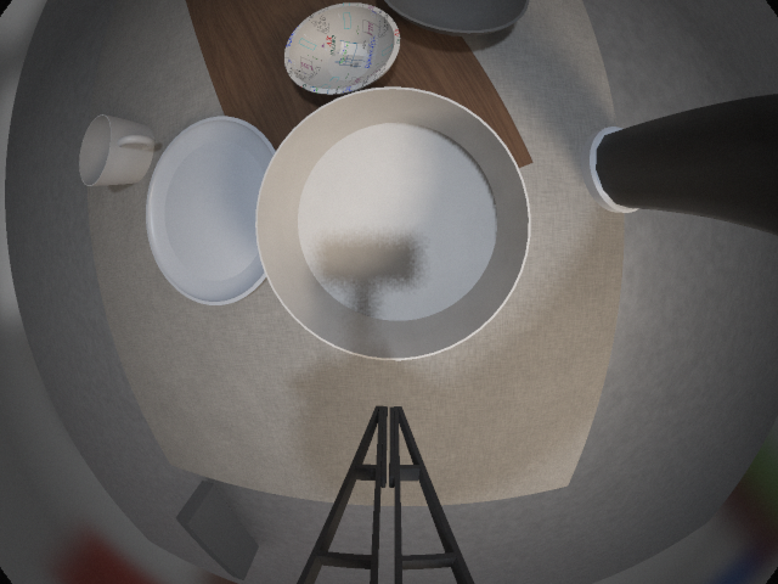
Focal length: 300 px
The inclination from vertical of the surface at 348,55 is 90 degrees.
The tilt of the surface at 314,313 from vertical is 0 degrees.
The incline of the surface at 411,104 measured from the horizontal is 90 degrees.
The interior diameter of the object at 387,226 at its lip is 188 millimetres.
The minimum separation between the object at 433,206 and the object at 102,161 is 202 millimetres.
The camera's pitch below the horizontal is 74 degrees.
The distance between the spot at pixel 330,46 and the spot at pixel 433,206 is 194 millimetres.
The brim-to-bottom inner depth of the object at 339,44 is 38 millimetres.
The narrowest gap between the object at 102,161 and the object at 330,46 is 182 millimetres.
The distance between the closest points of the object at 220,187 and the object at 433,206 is 5 millimetres.
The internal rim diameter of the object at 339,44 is 94 millimetres.
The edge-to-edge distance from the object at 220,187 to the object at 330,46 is 61 millimetres.
